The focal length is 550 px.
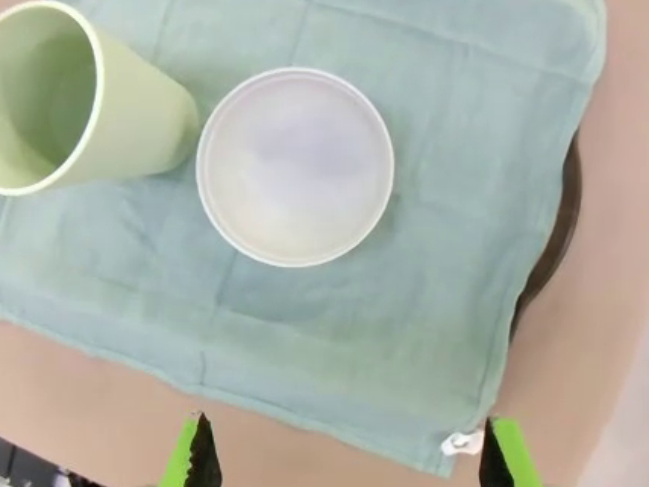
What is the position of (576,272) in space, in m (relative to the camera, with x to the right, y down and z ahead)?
(0.175, 0.018, 0.356)

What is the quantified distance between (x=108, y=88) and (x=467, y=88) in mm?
226

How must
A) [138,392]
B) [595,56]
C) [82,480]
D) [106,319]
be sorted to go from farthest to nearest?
1. [82,480]
2. [138,392]
3. [106,319]
4. [595,56]

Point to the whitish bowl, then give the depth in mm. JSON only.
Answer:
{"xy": [293, 166], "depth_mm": 355}

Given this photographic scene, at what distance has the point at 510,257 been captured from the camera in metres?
0.346

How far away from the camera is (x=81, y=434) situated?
408 millimetres

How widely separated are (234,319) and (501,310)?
0.576 ft

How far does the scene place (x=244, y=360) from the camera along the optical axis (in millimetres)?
356

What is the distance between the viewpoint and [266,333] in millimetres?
360

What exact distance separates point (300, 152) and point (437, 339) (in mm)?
150

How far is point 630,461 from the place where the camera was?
4.170 feet

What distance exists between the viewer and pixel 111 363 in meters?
0.398

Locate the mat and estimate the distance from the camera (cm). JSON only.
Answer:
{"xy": [457, 38], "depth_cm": 33.7}

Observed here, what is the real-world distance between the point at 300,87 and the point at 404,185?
9.2 centimetres

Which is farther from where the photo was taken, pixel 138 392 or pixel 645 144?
pixel 138 392

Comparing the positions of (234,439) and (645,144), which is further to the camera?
(234,439)

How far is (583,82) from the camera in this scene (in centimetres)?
31.8

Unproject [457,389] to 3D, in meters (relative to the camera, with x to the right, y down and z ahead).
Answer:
(0.087, 0.095, 0.347)

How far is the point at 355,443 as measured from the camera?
0.382m
